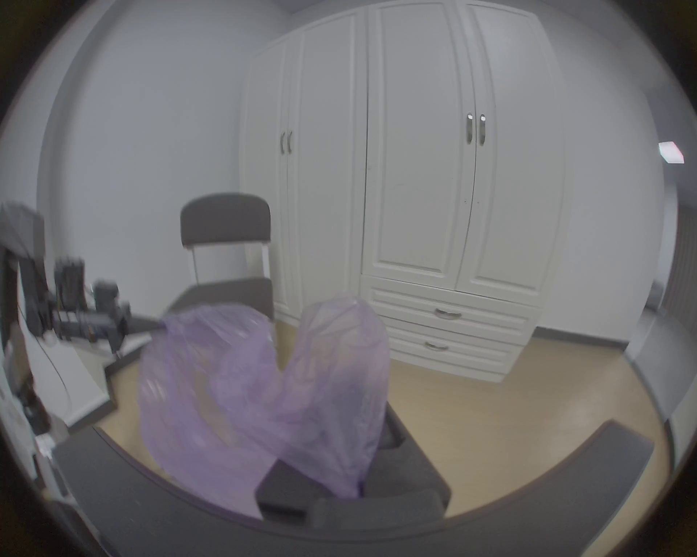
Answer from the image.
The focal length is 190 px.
For the log: distance between the surface at (446,421) and the surface at (259,131), in centimeters? Reply in plain English.
Measured in 3D, the distance from the surface at (446,421) to the surface at (259,131) is 163.1 cm.
What distance is the surface at (443,429) from the camera at, in centimeters? Reply in plain English.
Measured from the camera, the surface at (443,429) is 55.6 cm away.
How far is the surface at (401,349) from where the picture was taken, in centimeters? Reply in plain English.
From the viewpoint of this photo, the surface at (401,349) is 88.3 cm away.
Let me know the depth of the surface at (181,233). I need it in centimeters. Reply in plain English.
From the lens, the surface at (181,233) is about 59.1 cm away.
